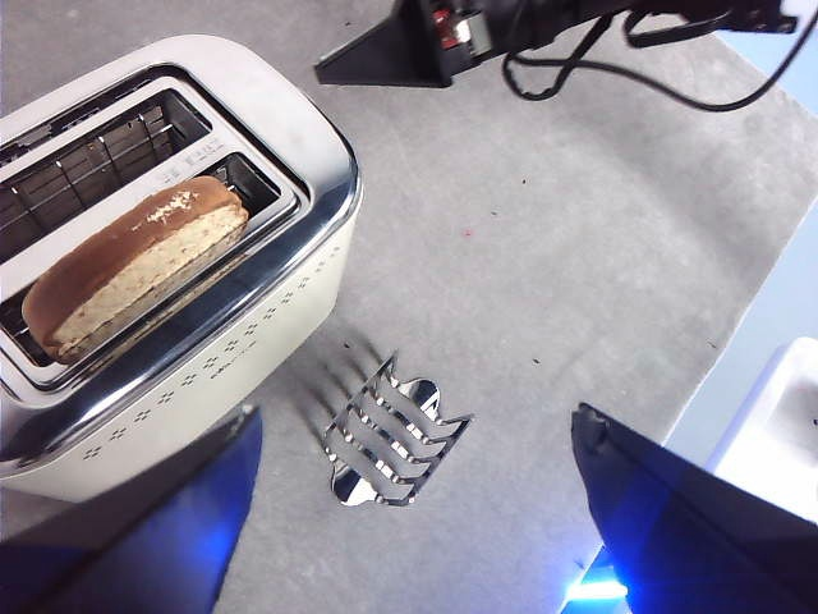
For a student exercise: find the displacement, in the gripper frame, from the fingertips to the bread at 125,267.
Left by 0.116 m, then up by 0.006 m, then forward by 0.107 m

Would you need to slide right to line up with the toaster at 166,115? Answer yes or no.
No

Along the approach direction, how far must the gripper still advance to reach the toaster at 166,115?
0.239 m

